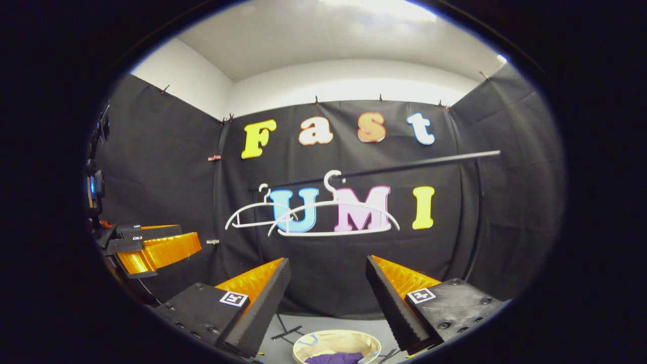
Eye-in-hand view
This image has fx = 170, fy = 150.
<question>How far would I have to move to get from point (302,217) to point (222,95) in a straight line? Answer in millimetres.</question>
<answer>approx. 2010 mm</answer>
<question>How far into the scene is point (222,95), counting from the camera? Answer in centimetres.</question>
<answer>approx. 144.9 cm</answer>
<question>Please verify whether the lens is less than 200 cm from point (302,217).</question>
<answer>yes</answer>
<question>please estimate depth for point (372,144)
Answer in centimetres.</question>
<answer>approx. 96.6 cm</answer>
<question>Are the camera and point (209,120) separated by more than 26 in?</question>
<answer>yes</answer>
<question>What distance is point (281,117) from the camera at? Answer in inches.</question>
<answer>approx. 41.7 in</answer>
